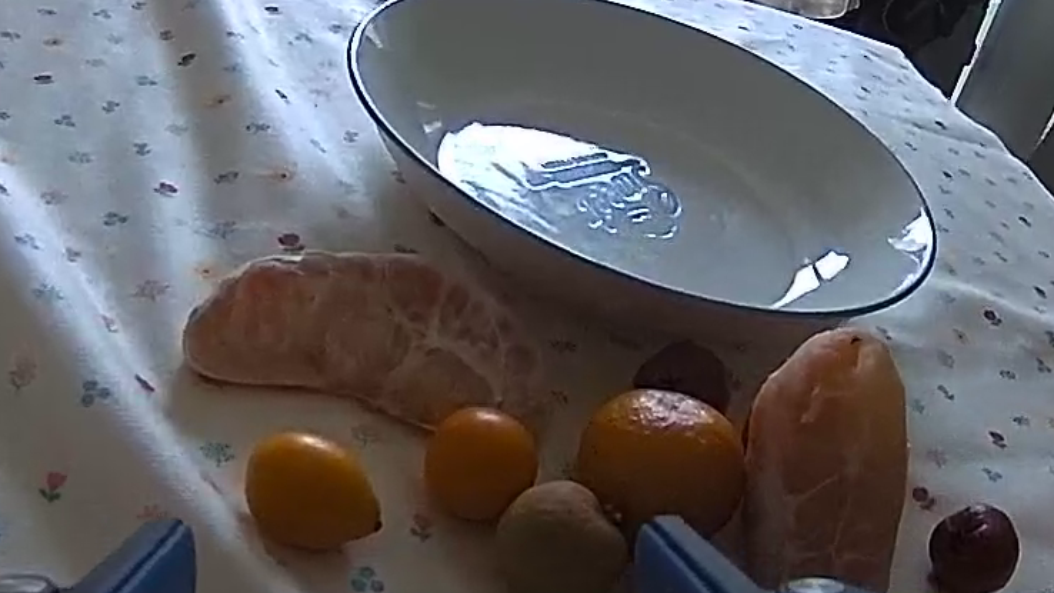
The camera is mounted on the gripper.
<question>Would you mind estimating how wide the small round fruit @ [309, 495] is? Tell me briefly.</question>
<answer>Somewhere near 2.5 cm.</answer>
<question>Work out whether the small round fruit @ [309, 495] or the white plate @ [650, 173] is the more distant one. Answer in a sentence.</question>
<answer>I'd go with the white plate.</answer>
